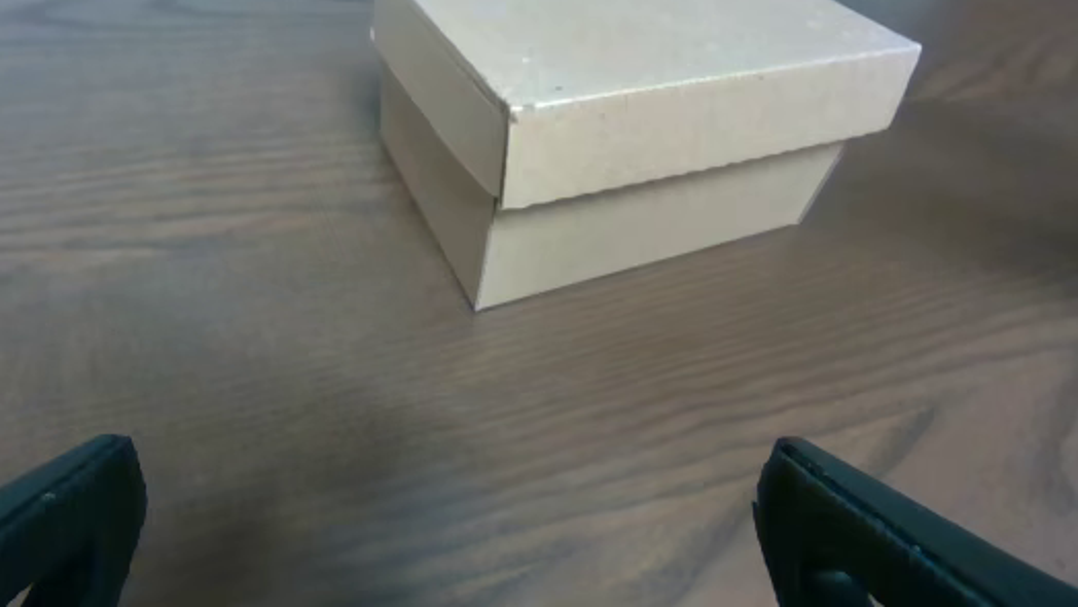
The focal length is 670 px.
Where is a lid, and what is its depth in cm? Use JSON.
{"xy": [612, 68], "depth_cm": 24.0}
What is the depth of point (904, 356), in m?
0.294
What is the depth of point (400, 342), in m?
0.277
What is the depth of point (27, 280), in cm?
28.4
